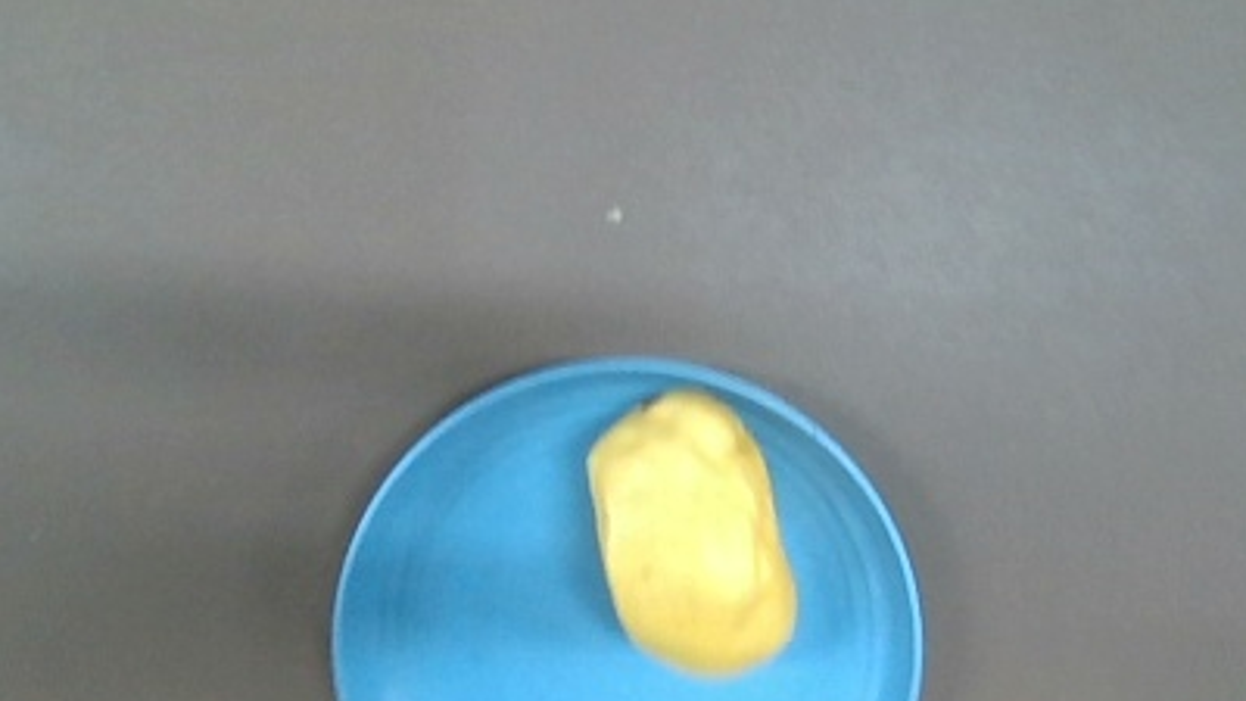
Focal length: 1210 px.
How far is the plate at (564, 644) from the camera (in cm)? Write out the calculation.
Physical size ≈ 19.6 cm
Edges: (334, 644), (920, 644)
Size in the image = 920 - 334 = 586 px
Depth = focal length · physical size / size in the image = 1210 · 19.6 / 586 = 40.5 cm
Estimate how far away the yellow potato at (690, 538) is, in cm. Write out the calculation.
Physical size ≈ 8.9 cm
Edges: (657, 401), (723, 674)
Size in the image = √((723 - 657)² + (674 - 401)²) = 281 px
Depth = focal length · physical size / size in the image = 1210 · 8.9 / 281 = 38.3 cm
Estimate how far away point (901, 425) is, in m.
0.413
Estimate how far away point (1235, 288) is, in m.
0.404
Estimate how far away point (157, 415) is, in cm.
41.2
